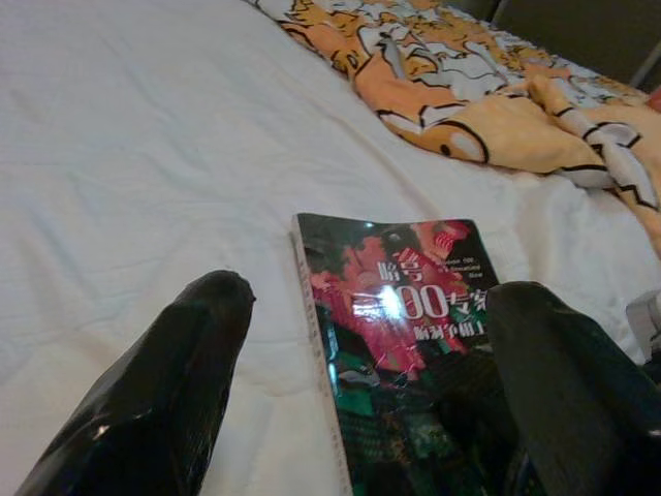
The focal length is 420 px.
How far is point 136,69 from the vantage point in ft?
1.363

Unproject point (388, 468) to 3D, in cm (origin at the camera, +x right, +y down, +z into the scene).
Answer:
(2.4, 10.0, 19.1)

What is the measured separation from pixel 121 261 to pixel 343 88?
382 millimetres

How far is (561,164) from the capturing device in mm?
470

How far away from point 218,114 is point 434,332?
280 millimetres

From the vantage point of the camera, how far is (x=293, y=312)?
0.236 m

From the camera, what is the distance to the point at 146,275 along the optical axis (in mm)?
230

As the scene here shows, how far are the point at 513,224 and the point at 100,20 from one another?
50.7 centimetres

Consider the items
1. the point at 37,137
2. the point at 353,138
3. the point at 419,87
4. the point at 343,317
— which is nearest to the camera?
the point at 343,317

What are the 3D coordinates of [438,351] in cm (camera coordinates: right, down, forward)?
(6.0, 5.9, 24.5)

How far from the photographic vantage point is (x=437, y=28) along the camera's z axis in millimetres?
896

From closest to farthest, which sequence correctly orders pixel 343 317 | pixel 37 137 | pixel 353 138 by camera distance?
pixel 343 317
pixel 37 137
pixel 353 138

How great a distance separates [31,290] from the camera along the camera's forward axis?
20.4cm

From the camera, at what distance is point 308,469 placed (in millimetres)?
181

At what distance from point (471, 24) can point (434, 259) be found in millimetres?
969

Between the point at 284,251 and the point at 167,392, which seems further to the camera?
the point at 284,251

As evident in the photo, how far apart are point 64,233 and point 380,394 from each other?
0.197 meters

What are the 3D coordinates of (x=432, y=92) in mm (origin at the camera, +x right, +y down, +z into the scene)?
(127, -207, 551)

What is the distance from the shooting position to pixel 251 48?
1.795ft

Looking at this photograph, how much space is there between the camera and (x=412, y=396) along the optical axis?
0.721ft

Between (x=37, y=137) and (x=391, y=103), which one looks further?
(x=391, y=103)

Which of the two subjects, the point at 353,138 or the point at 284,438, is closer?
the point at 284,438

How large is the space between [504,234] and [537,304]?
1.011 feet
